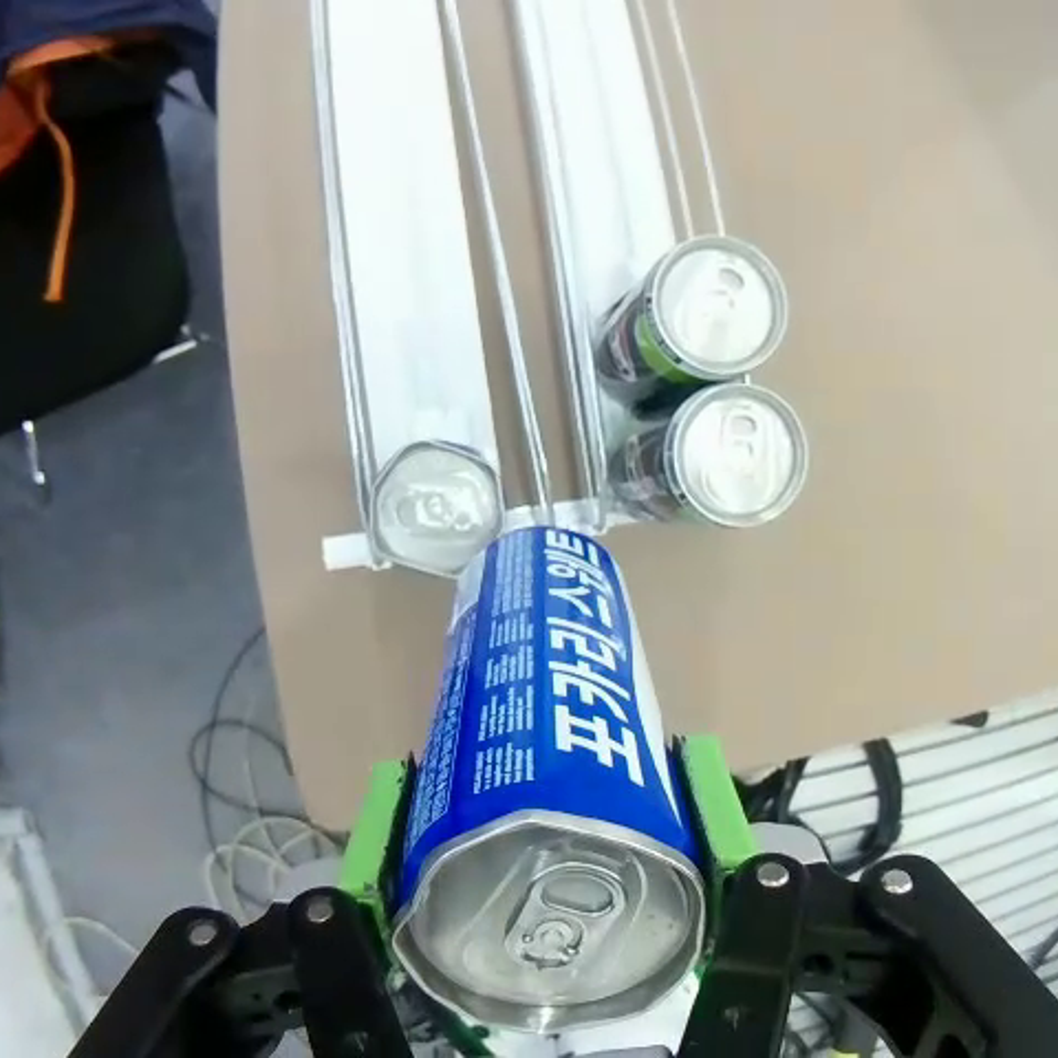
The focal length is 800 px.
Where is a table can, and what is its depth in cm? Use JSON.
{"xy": [726, 461], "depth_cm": 29.2}
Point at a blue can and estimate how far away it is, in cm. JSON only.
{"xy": [549, 891], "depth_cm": 11.2}
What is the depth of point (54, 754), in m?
1.340
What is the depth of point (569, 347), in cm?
42.2
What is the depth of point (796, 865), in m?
0.103
